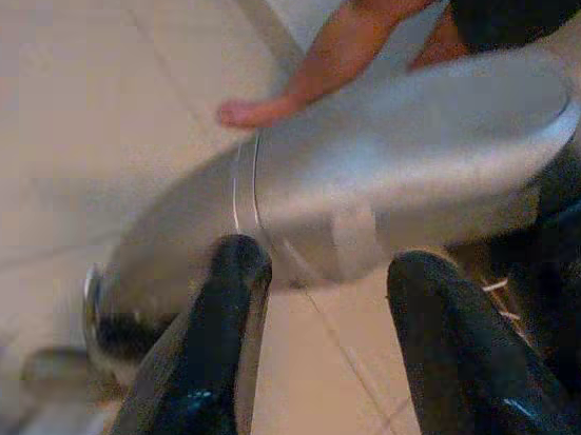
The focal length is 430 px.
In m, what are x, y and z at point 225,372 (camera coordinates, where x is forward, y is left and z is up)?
(0.061, 0.009, -0.022)

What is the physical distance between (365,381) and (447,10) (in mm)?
756

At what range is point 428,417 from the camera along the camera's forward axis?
0.257 feet

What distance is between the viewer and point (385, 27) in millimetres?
920

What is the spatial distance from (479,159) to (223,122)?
0.946 meters

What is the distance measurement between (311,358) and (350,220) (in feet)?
2.325

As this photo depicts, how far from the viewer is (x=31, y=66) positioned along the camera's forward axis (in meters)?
0.841

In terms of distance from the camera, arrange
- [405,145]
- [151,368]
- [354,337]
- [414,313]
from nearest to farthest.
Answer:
[151,368], [414,313], [405,145], [354,337]

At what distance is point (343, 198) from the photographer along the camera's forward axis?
0.524ft

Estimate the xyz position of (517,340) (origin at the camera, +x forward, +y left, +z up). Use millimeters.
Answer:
(67, -36, -20)

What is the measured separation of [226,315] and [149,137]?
2.909 feet

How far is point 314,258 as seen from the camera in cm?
17.4

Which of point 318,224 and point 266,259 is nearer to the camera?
point 266,259

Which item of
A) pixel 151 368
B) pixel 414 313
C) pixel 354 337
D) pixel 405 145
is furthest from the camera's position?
pixel 354 337

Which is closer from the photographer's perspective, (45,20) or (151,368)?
(151,368)

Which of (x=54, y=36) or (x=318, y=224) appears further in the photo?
(x=54, y=36)

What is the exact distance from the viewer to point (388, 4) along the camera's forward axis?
87.6 centimetres

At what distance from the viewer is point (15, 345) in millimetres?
570

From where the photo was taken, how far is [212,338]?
2.56 inches

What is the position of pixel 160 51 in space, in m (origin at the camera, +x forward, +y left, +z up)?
(1.050, 0.314, 0.402)

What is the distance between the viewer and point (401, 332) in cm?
9.7

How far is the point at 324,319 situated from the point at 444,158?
30.04 inches

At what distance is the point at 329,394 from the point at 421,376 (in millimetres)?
778
